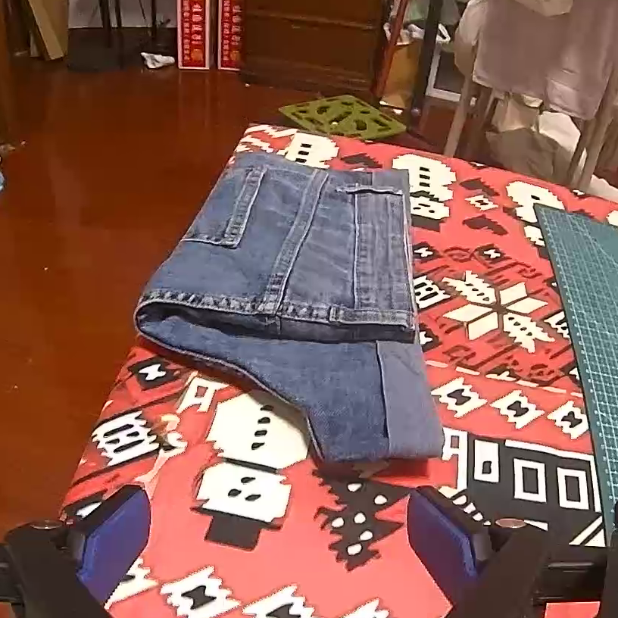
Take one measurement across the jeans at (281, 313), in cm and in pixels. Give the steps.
True size ≈ 19.5 cm
Edge pixels: (138, 333), (414, 295)
Size in the image = sqrt((414 - 138)^2 + (333 - 295)^2) = 279 px
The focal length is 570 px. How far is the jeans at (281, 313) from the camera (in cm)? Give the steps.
Depth = focal length * true size / size in the image = 570 * 19.5 / 279 = 39.8 cm
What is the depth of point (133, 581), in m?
0.277
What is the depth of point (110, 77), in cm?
198.6
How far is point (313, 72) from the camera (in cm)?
184.8
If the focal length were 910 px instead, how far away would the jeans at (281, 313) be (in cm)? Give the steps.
Depth = focal length * true size / size in the image = 910 * 19.5 / 279 = 63.6 cm
